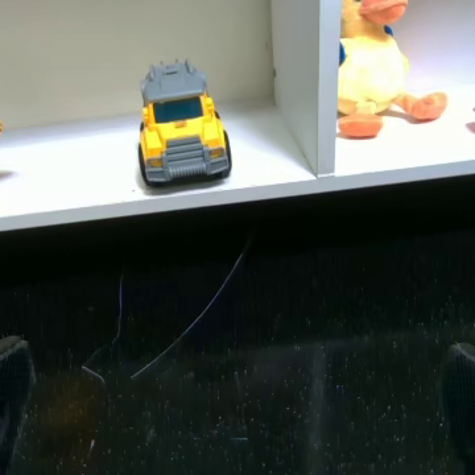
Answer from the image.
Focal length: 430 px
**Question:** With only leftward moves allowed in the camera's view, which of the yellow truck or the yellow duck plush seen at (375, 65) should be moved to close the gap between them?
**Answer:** The yellow duck plush.

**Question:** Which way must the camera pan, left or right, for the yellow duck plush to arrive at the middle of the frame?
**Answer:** Right.

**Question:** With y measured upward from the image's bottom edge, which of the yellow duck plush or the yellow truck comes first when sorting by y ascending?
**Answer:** The yellow truck.

